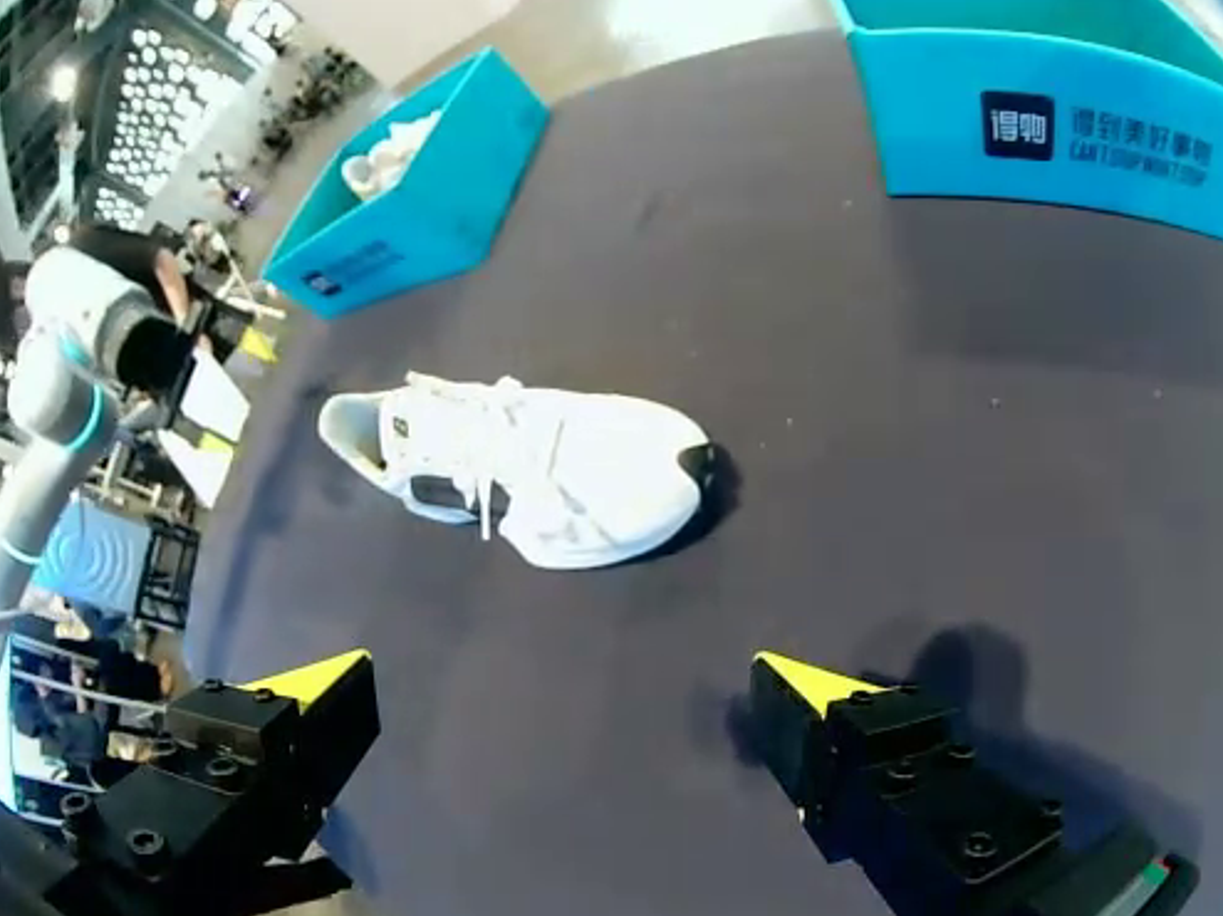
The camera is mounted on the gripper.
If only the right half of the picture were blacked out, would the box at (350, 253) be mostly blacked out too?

no

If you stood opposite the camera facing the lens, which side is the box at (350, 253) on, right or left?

right

